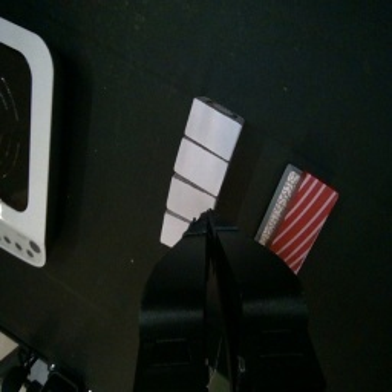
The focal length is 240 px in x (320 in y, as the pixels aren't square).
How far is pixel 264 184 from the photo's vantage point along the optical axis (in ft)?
0.704

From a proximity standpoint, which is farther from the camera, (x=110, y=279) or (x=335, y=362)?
(x=110, y=279)

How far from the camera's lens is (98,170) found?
0.845 ft

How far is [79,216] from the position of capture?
277mm

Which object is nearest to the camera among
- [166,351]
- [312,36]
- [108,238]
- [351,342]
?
[166,351]

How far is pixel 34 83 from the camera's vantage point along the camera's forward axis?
212 mm

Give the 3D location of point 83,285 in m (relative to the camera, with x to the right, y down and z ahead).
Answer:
(-0.141, 0.084, 0.296)

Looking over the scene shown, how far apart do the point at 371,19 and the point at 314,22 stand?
37 millimetres

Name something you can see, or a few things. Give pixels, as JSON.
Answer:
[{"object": "white sushi roll", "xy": [199, 169]}]

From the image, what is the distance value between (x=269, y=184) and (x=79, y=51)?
0.209 metres

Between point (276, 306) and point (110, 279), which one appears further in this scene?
point (110, 279)

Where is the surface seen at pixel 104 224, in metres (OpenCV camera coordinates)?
(-0.104, 0.025, 0.269)

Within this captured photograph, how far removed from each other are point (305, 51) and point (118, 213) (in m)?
0.211

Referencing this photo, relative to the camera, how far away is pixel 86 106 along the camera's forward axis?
0.804 ft

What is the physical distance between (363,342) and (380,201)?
101 millimetres

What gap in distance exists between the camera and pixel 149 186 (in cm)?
24.5

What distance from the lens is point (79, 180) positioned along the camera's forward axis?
266mm

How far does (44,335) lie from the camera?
335 mm
